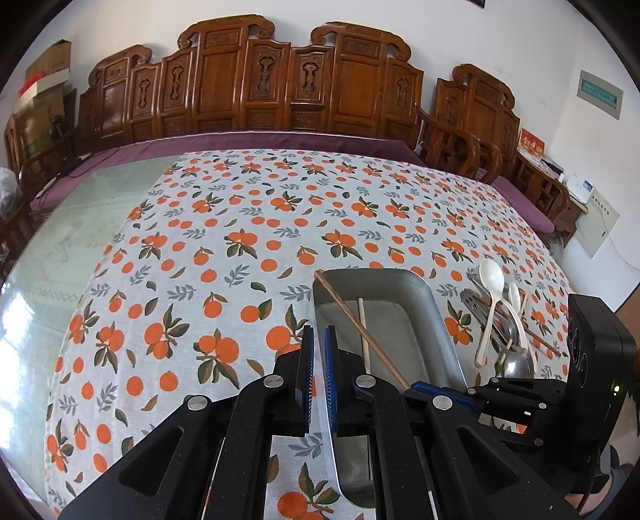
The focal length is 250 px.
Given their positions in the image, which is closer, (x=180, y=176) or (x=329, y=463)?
(x=329, y=463)

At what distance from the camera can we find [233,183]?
0.438 m

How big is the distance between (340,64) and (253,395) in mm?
1365

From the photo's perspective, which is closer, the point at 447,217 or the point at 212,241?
the point at 212,241

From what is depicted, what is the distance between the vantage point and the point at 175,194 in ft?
1.308

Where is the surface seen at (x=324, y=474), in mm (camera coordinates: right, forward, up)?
(4, 155, -170)

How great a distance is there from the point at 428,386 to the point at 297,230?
0.274m

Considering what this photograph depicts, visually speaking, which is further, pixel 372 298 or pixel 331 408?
pixel 372 298

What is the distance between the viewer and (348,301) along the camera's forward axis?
27.6 cm

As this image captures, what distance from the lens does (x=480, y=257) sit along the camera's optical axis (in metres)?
0.381

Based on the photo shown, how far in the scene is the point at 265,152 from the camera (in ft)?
1.850

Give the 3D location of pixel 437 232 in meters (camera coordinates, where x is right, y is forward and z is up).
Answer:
(0.215, 0.408, 0.073)

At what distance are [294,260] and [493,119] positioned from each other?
1.634 m

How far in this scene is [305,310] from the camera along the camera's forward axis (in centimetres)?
26.8

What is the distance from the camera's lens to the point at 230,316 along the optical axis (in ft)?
0.817

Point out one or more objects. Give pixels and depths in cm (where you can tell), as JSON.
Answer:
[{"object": "orange-print tablecloth", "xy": [239, 248], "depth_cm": 32.0}, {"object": "tray", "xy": [435, 315], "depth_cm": 22.2}, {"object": "pale chopstick", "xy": [363, 332]}]

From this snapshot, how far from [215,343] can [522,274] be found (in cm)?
53.4

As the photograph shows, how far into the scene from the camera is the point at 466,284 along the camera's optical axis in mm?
327
